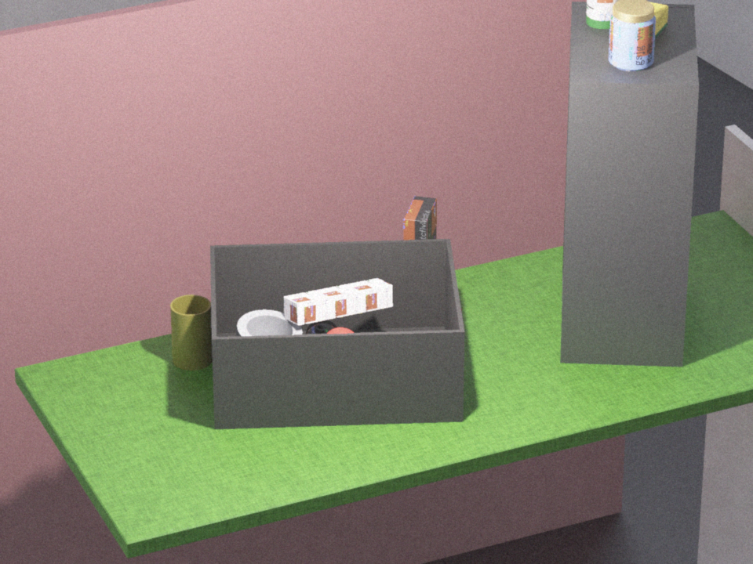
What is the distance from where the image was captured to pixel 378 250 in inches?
202.02

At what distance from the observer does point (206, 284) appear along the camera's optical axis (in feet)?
18.450

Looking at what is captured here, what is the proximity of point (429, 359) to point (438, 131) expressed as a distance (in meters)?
0.873

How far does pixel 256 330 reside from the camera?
5.017 metres

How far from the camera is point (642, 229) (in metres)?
4.980

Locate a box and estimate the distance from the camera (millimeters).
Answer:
(337, 301), 4999 millimeters

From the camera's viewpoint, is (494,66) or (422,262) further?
(494,66)

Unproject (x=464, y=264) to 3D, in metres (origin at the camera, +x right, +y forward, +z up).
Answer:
(0.167, 5.845, 0.033)

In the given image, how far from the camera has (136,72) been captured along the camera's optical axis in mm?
5352

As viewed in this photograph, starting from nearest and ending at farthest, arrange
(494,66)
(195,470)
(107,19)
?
(195,470)
(107,19)
(494,66)

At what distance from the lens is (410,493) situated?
605.8 centimetres

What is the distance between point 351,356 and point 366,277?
29.7 cm

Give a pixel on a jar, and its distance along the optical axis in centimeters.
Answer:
(632,35), 484.7 centimeters

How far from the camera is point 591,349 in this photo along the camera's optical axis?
5.101 metres

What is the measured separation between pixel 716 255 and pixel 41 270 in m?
1.195

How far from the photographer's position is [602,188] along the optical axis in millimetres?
4947

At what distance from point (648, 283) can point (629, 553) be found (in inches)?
50.33

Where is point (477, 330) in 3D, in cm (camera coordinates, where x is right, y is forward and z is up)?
(17.0, 521.0, -8.2)

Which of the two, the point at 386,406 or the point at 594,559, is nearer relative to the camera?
the point at 386,406
